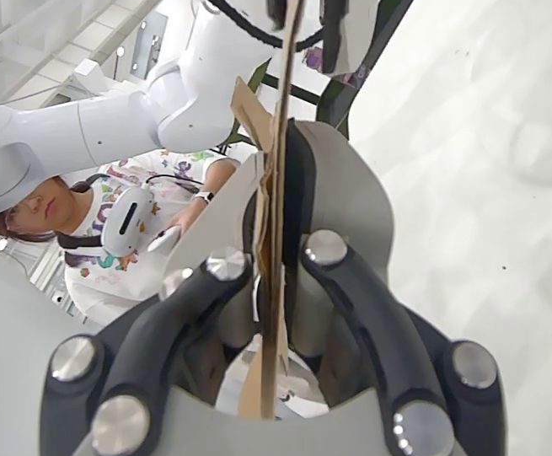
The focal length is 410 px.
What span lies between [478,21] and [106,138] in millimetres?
478

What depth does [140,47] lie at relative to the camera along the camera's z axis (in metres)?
5.682

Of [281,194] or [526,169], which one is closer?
[281,194]

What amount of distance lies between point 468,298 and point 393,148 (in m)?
0.235

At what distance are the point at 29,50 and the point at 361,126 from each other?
5943 mm

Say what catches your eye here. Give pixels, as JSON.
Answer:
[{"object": "edge-on sheet", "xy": [292, 10]}]

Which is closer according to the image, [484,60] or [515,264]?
[515,264]

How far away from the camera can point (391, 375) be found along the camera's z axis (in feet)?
0.229

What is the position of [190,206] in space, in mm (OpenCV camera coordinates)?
(-212, -56, 994)

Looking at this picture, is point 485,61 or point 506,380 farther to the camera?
point 485,61

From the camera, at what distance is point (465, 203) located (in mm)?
329

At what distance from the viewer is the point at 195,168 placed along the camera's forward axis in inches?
39.35

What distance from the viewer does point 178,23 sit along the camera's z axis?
572.2 centimetres

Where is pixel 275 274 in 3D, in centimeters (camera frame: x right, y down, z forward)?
(-0.1, 1.1, 10.5)

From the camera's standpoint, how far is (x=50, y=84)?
508.3 centimetres

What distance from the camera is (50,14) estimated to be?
502.3 centimetres

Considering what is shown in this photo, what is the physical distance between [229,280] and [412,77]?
18.28 inches

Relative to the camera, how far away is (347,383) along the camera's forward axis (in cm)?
8.3
